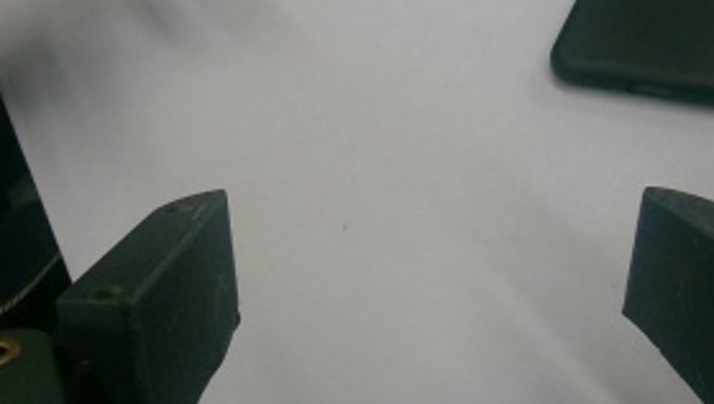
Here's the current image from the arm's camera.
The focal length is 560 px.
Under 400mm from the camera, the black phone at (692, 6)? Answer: yes
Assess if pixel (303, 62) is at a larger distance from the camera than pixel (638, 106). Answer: yes
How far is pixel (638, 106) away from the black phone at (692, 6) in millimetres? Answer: 42
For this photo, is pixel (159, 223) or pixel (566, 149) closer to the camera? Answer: pixel (159, 223)
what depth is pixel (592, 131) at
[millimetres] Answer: 198
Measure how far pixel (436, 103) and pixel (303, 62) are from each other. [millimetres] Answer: 83
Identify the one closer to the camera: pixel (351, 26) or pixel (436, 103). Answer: pixel (436, 103)
